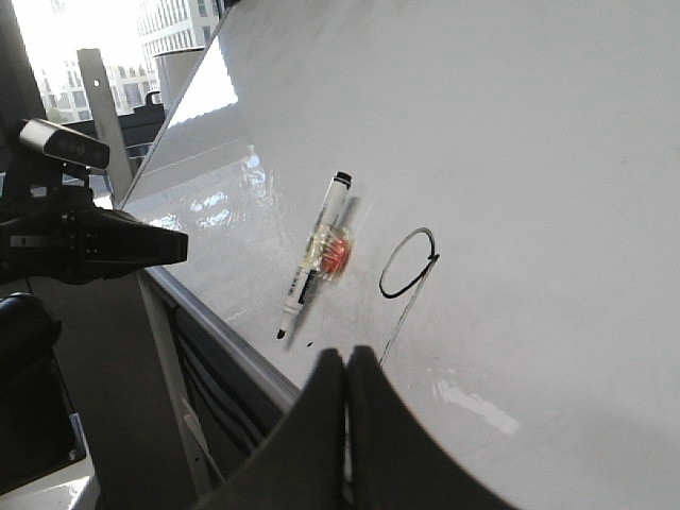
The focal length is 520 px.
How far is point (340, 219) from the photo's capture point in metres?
0.43

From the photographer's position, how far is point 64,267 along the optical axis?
0.37 meters

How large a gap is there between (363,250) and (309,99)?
0.23m

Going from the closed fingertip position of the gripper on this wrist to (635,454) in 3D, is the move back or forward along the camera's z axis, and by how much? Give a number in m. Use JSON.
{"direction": "forward", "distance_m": 0.096}

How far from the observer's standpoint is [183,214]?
0.70 metres

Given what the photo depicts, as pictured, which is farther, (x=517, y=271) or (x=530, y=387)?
(x=517, y=271)

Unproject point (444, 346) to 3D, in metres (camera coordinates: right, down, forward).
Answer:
(0.058, 0.060, 0.302)

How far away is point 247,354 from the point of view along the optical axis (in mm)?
453

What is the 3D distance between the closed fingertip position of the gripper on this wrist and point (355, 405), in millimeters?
31

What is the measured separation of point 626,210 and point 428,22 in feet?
0.83

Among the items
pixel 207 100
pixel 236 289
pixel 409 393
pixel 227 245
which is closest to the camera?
pixel 409 393

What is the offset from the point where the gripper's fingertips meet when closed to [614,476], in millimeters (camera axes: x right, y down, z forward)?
(111, 64, 99)

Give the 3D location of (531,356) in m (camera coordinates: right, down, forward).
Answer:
(0.094, 0.056, 0.261)

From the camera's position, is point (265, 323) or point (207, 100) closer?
point (265, 323)

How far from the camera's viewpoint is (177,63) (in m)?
1.23

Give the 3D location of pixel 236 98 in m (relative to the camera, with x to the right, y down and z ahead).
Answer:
(-0.147, -0.199, 0.713)

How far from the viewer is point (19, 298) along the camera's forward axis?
48.2cm

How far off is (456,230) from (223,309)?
0.917ft

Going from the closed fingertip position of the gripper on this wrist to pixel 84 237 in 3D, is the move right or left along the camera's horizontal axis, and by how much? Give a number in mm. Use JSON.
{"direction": "left", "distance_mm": 184}

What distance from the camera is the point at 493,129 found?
13.29 inches

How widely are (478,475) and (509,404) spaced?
38 millimetres

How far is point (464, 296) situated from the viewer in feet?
1.00

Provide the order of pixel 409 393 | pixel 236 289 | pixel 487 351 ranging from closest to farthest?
pixel 487 351 < pixel 409 393 < pixel 236 289

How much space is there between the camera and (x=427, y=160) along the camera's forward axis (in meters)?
0.38

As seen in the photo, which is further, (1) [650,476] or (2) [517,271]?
(2) [517,271]

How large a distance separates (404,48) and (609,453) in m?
0.35

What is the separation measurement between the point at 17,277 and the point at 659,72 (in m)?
0.41
